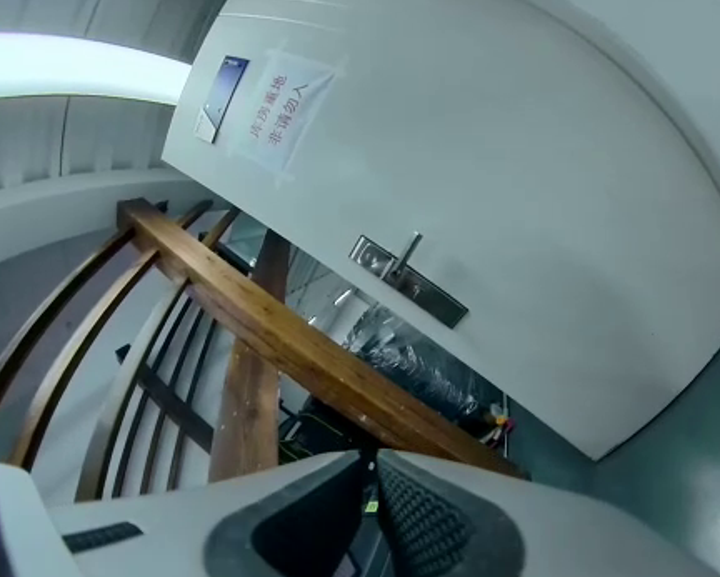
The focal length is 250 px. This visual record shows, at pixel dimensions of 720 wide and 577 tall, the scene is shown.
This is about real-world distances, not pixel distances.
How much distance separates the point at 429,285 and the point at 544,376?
44.0cm

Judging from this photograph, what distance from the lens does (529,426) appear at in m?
1.09

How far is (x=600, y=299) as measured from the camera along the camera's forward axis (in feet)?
1.66

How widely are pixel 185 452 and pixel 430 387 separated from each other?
1897 millimetres

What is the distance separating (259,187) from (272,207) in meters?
0.08

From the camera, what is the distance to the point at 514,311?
59.7 centimetres

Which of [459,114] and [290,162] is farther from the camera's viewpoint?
[290,162]

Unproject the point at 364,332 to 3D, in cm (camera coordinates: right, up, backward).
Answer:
(2.4, -25.7, -145.3)

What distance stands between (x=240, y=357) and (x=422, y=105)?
3.188ft

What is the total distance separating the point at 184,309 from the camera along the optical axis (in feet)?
7.88

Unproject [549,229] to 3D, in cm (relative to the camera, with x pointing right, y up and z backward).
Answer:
(44.9, 15.6, -52.2)

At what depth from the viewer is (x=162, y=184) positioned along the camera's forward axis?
3.951 feet

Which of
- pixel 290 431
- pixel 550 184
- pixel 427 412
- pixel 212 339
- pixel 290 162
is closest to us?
pixel 550 184

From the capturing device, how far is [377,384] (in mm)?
889

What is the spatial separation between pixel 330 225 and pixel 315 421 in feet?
3.39

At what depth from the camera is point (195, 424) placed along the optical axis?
5.225 ft

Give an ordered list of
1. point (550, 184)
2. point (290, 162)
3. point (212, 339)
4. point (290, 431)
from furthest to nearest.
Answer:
point (212, 339) > point (290, 431) > point (290, 162) > point (550, 184)

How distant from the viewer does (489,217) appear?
566 millimetres

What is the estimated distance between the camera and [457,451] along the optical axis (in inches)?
30.83

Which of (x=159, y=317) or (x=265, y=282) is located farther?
(x=265, y=282)

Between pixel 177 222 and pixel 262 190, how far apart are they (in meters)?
0.85

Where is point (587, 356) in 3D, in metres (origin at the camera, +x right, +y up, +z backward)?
(0.646, -0.168, -0.546)

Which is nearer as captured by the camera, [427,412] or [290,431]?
[427,412]
